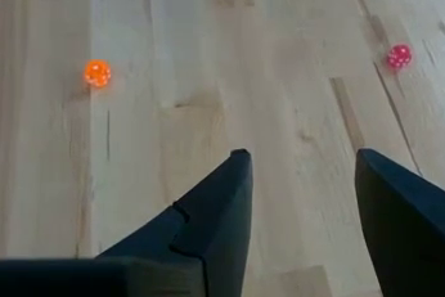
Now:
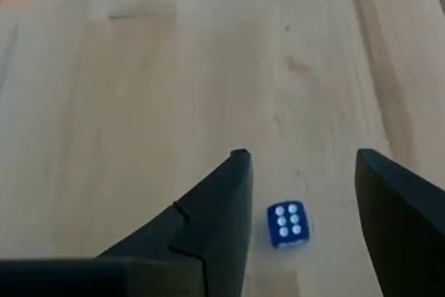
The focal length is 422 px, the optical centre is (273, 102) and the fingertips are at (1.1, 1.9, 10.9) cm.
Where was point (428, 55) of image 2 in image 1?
[382, 128]
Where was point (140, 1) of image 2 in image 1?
[194, 93]
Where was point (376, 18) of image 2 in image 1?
[349, 103]
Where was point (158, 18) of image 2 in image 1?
[209, 105]
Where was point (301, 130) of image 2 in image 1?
[314, 180]
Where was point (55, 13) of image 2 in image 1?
[135, 103]
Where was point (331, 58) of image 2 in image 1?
[325, 131]
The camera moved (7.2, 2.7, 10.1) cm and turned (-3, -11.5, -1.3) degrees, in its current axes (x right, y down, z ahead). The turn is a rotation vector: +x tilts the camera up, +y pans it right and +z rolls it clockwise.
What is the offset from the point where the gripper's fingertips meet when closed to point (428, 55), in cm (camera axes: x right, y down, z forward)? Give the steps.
Same point in image 1: (382, 128)
Lens distortion: small
Corrected for the turn = (382, 128) rotated by (3, 11.5, 1.3) degrees = (478, 111)
Parallax in y = 111 - 55 = 56 px
Pixels from centre = 111 - 102 = 9 px
Depth = (focal length * move down - pixels from centre * move ahead) / parallax = (422 * 2.7 - 9 * 10.1) / 56 = (1139.4 - 90.9) / 56 = 1048.5 / 56 = 18.7 cm
Right of the camera = (x - centre x) * depth / focal length = (428 - 273) * 18.7 / 422 = 6.9 cm
Down from the camera = (y - centre y) * depth / focal length = (55 - 102) * 18.7 / 422 = -2.1 cm
Offset = (right, down, depth) - fingertips = (6.9, -2.1, 18.7) - (1.1, 1.9, 10.9) = (5.8, -4.0, 7.8) cm
Between the fingers? no
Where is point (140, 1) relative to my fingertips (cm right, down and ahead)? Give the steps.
Same point in image 1: (194, 93)
Lens distortion: small
Corrected for the turn = (194, 93) rotated by (3, 11.5, 1.3) degrees = (280, 70)
Parallax in x = 280 - 140 = 140 px
Pixels from centre = 280 - 273 = 7 px
Depth = (focal length * move right - pixels from centre * move ahead) / parallax = (422 * 7.2 - 7 * 10.1) / 140 = (3038.4 - 70.7) / 140 = 2967.7 / 140 = 21.2 cm
Right of the camera = (x - centre x) * depth / focal length = (140 - 273) * 21.2 / 422 = -6.7 cm
Down from the camera = (y - centre y) * depth / focal length = (1 - 102) * 21.2 / 422 = -5.1 cm
Offset = (right, down, depth) - fingertips = (-6.7, -5.1, 21.2) - (1.1, 1.9, 10.9) = (-7.8, -7.0, 10.3) cm
Between the fingers? no
